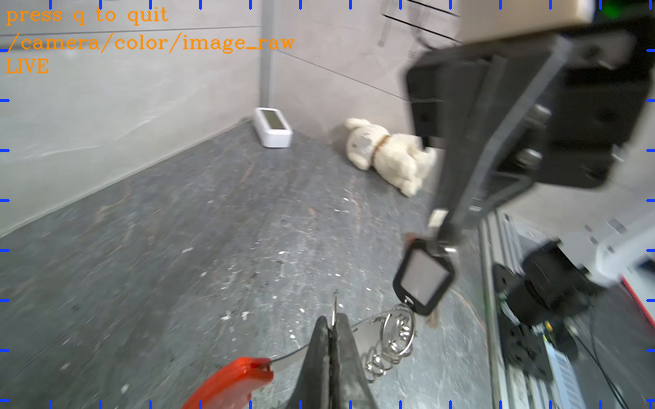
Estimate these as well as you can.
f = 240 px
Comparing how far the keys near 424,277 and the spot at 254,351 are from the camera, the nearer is the keys near 424,277.
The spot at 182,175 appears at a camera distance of 51.0 centimeters.
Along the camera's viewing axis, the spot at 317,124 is 77.3 centimeters out.
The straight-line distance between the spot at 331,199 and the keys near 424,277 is 46.6 centimeters.
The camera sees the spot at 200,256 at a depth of 39.4 centimeters.
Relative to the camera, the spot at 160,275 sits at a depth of 36.0 centimeters.
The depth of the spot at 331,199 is 56.0 centimeters.
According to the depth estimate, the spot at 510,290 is 43.1 centimeters from the camera.
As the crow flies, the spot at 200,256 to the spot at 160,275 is 5.5 centimeters.
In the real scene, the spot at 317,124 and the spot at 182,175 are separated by 42.3 centimeters, point to point.
